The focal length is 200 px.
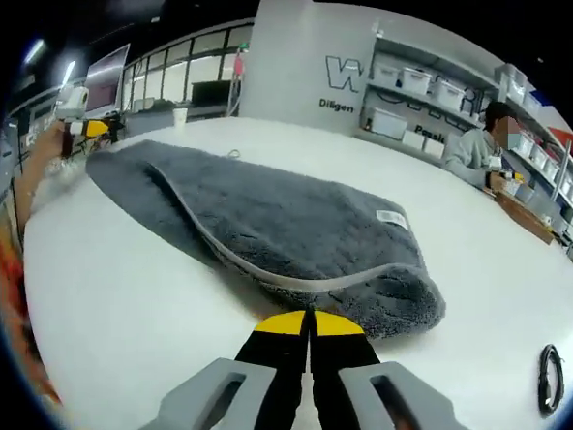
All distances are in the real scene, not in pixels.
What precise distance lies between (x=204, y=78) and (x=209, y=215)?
4394 millimetres

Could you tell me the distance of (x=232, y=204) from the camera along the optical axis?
24.6 centimetres

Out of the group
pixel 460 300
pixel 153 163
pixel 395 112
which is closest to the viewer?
pixel 460 300

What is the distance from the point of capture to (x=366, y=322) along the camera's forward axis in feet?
0.41

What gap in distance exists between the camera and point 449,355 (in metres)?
0.10

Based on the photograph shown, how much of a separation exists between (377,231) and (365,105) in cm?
253.2

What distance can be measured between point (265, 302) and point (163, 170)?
1.016 feet

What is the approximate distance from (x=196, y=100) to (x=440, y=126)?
400.2 cm

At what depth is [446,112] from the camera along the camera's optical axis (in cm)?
173.5

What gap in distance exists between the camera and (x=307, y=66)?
2189 mm

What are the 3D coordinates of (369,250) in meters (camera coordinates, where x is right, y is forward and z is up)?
(0.087, 0.201, -0.037)

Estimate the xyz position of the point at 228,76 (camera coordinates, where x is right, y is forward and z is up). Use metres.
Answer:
(-1.124, 3.099, 2.599)

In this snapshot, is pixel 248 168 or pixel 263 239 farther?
pixel 248 168

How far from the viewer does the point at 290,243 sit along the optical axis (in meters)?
0.20

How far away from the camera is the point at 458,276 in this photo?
0.18 meters

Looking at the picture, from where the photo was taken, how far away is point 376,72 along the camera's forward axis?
160.6 centimetres

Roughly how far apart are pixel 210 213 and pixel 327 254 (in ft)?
0.45

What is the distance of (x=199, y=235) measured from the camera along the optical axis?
19.9 centimetres

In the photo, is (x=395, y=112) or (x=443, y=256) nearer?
(x=443, y=256)

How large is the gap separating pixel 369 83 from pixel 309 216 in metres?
2.07

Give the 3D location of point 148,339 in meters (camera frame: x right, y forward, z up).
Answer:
(-0.098, 0.099, -0.085)

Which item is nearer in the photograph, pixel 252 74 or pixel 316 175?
pixel 316 175

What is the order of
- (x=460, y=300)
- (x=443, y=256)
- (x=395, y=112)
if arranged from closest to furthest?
1. (x=460, y=300)
2. (x=443, y=256)
3. (x=395, y=112)
